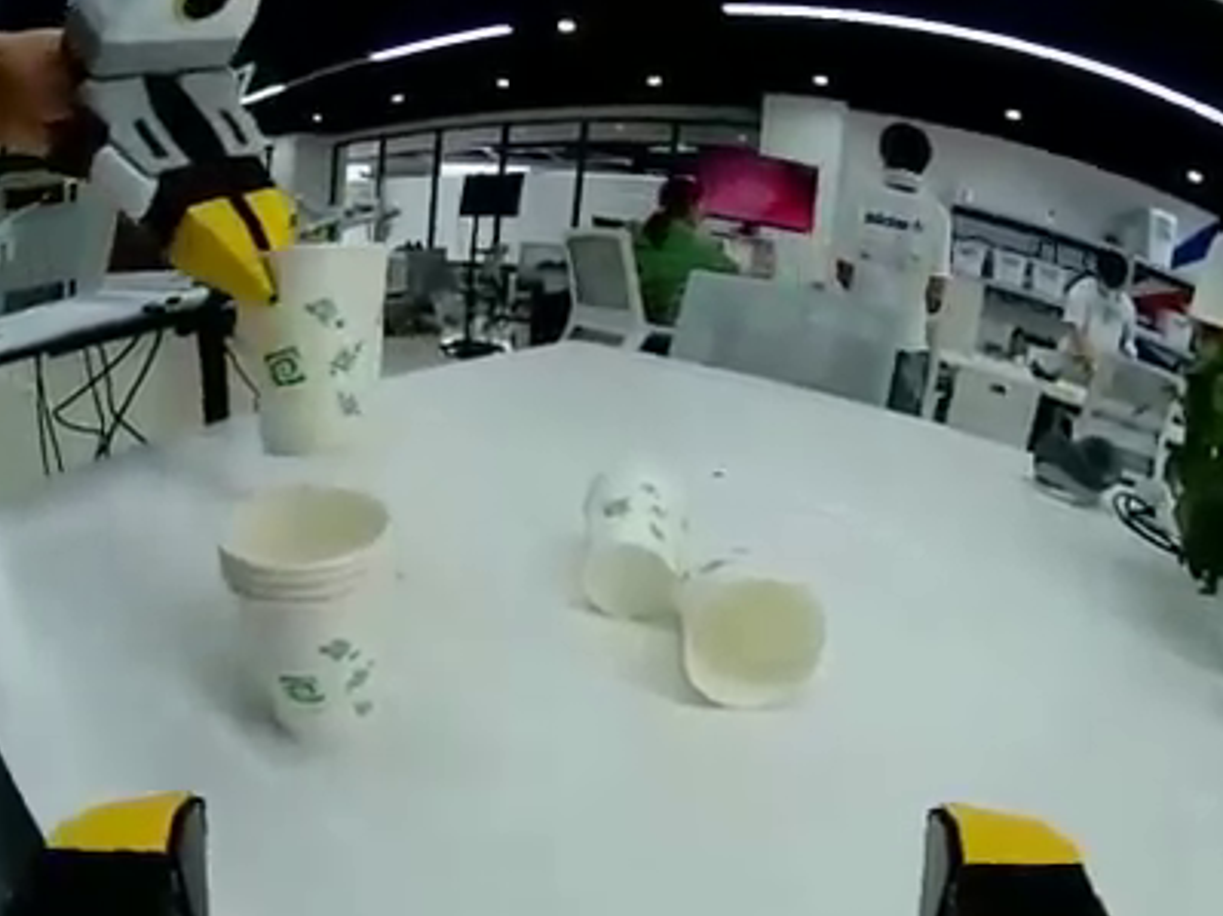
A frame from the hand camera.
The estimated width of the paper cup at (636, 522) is 6 cm.
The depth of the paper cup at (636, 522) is 37 cm.
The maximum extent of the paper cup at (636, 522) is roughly 10 cm.
